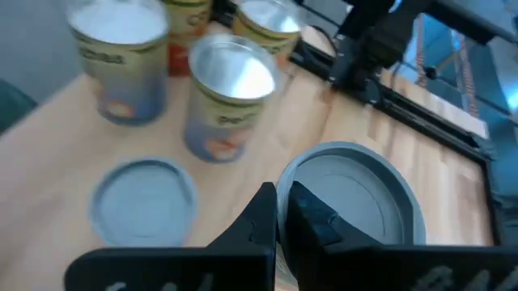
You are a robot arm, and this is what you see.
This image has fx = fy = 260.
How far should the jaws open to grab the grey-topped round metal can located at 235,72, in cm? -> approximately 5.7 cm
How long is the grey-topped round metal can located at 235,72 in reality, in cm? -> approximately 11.3 cm
